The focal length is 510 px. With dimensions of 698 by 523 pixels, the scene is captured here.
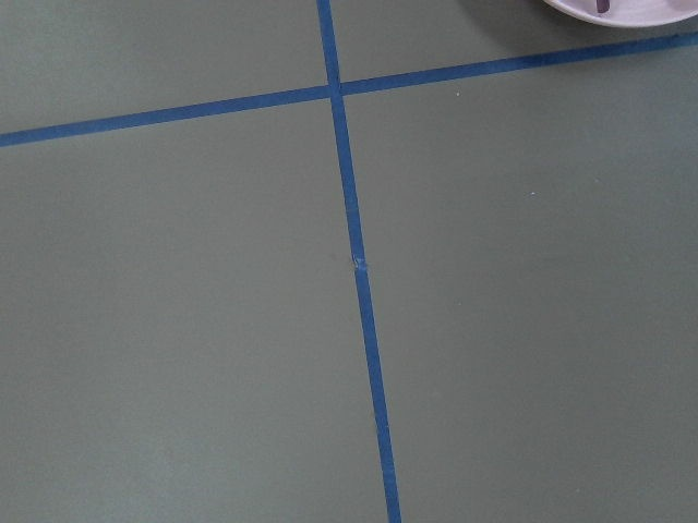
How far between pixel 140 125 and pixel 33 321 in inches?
7.02

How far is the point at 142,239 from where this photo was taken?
40.1cm

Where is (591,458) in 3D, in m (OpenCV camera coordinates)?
(0.192, 0.154, 0.401)

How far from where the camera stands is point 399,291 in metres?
0.40

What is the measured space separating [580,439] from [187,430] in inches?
12.30

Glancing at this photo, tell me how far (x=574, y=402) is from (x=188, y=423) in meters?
0.31

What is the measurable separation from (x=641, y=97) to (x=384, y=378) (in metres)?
0.30

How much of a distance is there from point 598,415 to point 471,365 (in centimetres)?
10.7

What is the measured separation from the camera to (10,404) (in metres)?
0.41

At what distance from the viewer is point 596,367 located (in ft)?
1.31

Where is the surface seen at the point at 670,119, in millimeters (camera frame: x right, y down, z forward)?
(248, -112, 390)

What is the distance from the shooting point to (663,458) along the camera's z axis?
15.73 inches

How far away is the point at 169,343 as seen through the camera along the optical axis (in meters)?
0.40

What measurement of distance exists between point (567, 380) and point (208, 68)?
0.37 metres

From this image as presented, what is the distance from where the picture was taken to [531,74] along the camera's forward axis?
1.283ft

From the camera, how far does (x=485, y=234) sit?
396 mm

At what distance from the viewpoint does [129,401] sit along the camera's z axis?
405mm

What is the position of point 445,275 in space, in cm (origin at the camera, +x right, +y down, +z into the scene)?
(7.5, 0.8, 39.8)
